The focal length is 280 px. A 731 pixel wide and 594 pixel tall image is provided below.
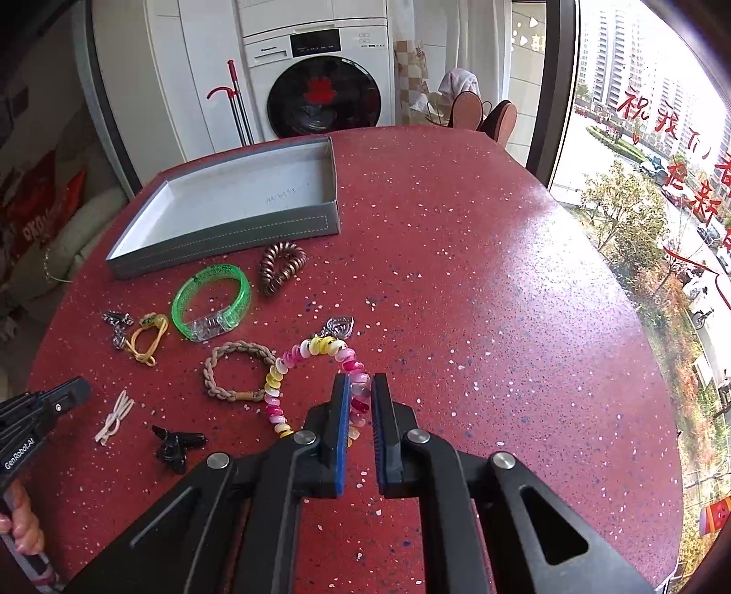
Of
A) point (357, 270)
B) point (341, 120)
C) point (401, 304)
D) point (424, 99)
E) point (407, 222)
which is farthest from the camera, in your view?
point (341, 120)

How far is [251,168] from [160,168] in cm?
86.3

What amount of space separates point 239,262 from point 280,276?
0.248 feet

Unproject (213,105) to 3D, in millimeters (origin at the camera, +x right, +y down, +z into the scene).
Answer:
(-658, -944, 896)

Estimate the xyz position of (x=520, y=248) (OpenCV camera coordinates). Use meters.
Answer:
(0.162, -0.063, 0.241)

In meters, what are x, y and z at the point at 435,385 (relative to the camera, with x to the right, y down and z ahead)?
(0.049, 0.046, 0.169)

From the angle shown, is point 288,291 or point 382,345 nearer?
point 382,345

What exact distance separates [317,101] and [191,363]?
1220 mm

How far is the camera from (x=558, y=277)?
215mm

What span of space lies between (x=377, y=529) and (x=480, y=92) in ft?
4.160

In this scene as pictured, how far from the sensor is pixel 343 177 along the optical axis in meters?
0.345

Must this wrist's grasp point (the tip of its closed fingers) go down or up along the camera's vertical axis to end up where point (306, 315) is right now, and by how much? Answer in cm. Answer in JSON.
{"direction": "up", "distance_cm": 3.4}

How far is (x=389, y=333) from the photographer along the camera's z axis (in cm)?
19.5

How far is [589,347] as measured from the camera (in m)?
0.170

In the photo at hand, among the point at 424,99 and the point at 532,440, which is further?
the point at 424,99

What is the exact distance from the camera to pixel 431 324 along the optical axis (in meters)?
0.197

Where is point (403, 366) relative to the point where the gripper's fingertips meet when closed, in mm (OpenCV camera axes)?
(29, -1, 50)

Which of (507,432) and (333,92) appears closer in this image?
(507,432)

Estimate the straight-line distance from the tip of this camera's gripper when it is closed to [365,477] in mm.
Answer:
57

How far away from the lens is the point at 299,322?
0.676ft

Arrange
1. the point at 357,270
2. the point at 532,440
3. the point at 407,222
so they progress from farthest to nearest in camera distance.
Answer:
the point at 407,222 → the point at 357,270 → the point at 532,440

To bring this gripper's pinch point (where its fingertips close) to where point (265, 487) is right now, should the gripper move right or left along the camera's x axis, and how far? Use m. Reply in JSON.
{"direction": "left", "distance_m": 0.022}

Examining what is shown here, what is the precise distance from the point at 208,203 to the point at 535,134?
1.061 metres

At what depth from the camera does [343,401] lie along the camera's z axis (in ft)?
0.317

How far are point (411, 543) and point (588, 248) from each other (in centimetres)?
33.4

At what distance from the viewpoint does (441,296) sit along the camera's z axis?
0.212 metres

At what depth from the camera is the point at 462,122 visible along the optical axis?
69.7 centimetres
